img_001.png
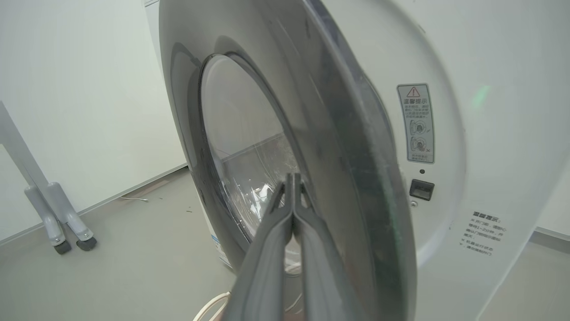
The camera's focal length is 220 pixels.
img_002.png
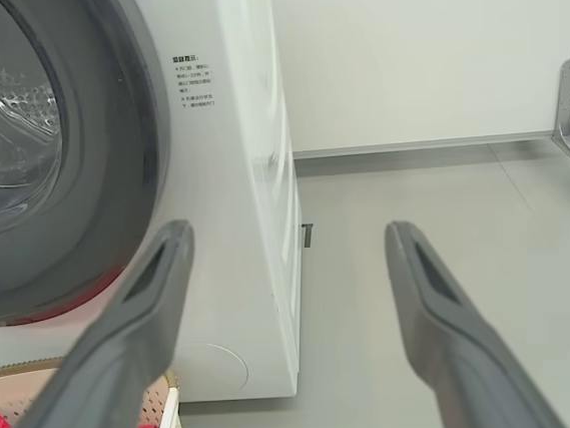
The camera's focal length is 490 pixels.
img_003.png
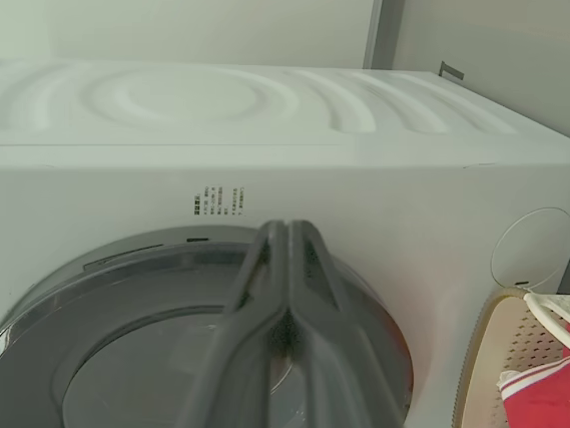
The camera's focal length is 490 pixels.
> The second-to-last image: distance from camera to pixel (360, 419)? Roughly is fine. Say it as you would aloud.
sixty centimetres
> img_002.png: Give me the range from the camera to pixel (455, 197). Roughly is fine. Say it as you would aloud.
one hundred two centimetres
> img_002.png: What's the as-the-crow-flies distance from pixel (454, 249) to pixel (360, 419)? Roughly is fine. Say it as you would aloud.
thirty-nine centimetres
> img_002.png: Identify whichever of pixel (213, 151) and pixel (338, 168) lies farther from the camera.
pixel (338, 168)
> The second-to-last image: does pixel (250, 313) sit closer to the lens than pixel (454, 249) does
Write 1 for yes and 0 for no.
1
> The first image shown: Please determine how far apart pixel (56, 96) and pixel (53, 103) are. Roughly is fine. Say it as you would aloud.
three centimetres
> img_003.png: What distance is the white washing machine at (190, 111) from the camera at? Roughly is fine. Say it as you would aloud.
fifty-four centimetres
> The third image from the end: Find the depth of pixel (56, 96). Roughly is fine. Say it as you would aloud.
eighty centimetres
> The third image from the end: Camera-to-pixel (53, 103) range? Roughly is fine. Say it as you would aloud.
eighty centimetres
